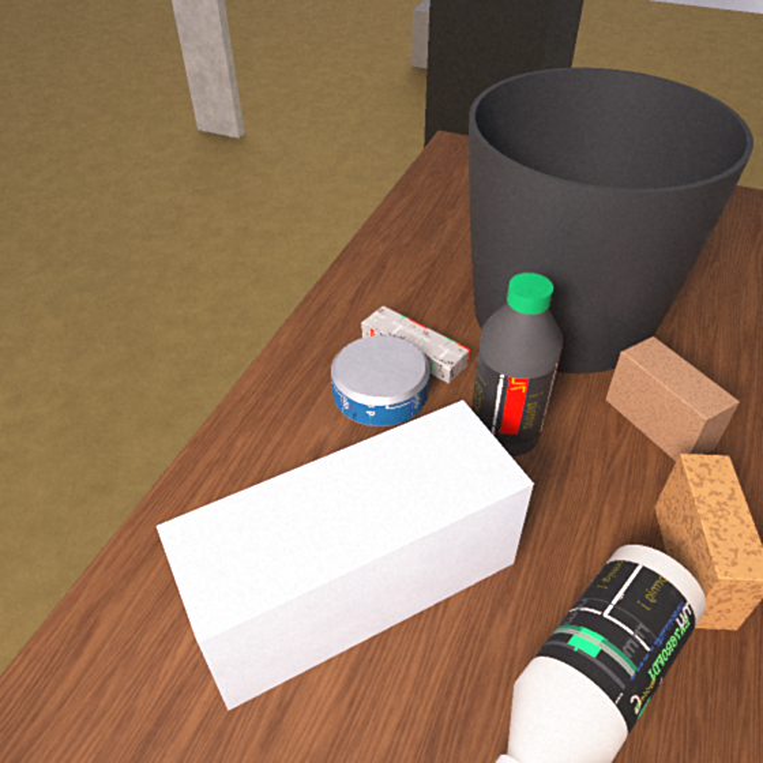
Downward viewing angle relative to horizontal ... 45 degrees
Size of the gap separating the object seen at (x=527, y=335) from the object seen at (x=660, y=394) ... 68 mm
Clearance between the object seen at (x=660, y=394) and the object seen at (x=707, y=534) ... 39 mm
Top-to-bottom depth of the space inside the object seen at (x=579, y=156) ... 195 mm
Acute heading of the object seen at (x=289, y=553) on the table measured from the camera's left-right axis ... 28 degrees
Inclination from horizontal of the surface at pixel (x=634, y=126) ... 85 degrees
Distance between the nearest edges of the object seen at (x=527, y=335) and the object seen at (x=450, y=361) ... 39 mm
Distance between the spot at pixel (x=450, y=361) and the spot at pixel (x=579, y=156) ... 252 mm
